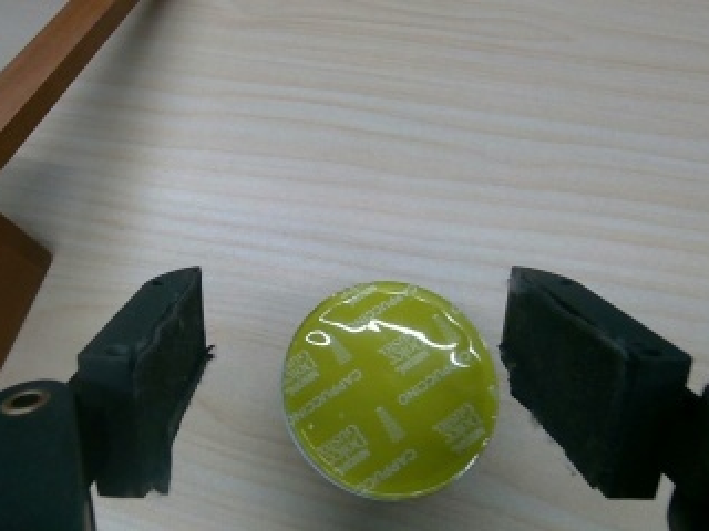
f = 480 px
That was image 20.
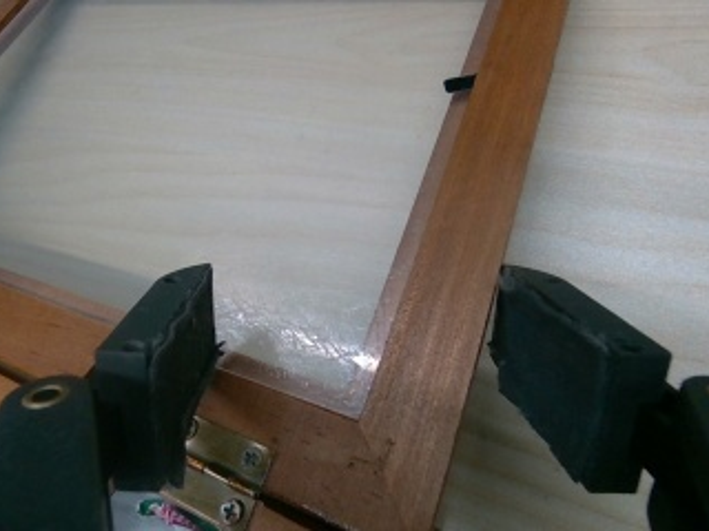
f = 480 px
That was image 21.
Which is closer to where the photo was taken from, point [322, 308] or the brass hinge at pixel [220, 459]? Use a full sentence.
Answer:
For point [322, 308] versus the brass hinge at pixel [220, 459], closer to the camera is the brass hinge at pixel [220, 459].
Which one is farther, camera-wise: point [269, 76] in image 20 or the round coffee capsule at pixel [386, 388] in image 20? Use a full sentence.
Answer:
From the camera's viewpoint, the farther of point [269, 76] in image 20 and the round coffee capsule at pixel [386, 388] in image 20 is point [269, 76] in image 20.
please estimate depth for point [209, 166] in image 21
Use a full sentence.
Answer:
Along the camera's viewing axis, point [209, 166] in image 21 is 18.0 cm out.
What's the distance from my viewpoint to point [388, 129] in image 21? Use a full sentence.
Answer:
Point [388, 129] in image 21 lies at roughly 16.6 cm from the camera.
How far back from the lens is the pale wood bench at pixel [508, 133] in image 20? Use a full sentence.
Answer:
Relative to the camera, the pale wood bench at pixel [508, 133] in image 20 sits at a depth of 19.6 cm.
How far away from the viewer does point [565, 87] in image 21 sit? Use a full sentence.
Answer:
Measured from the camera, point [565, 87] in image 21 is 15.6 cm away.
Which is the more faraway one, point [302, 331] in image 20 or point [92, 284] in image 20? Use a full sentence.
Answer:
Of point [302, 331] in image 20 and point [92, 284] in image 20, the more remote from the camera is point [92, 284] in image 20.
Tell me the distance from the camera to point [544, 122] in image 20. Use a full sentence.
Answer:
The depth at point [544, 122] in image 20 is 19.8 cm.
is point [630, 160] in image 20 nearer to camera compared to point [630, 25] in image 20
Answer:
yes
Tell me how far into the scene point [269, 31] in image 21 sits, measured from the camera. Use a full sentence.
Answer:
The picture puts point [269, 31] in image 21 at a depth of 19.6 cm.
